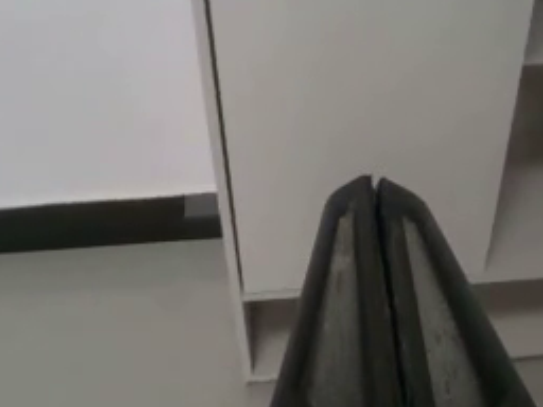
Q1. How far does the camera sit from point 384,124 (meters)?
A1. ~0.49 m

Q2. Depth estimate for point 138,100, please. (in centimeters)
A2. ~72 cm

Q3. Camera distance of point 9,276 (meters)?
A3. ~0.78 m

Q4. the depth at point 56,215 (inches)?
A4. ~31 in

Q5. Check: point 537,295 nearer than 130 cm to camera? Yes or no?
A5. yes

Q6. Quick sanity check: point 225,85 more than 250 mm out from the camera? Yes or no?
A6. yes

